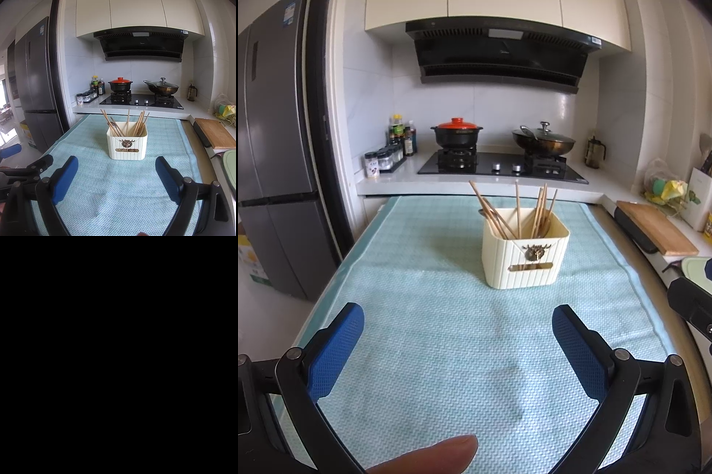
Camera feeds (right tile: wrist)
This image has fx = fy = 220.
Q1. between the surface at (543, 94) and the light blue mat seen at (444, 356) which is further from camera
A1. The surface at (543, 94)

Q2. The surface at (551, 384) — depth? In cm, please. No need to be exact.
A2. 29cm

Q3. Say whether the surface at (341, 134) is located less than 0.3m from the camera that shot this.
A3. No

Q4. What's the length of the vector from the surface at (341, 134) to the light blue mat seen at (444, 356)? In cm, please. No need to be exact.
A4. 81cm

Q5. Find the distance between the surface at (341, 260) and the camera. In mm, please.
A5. 996mm

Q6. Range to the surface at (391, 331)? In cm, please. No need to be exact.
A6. 37cm

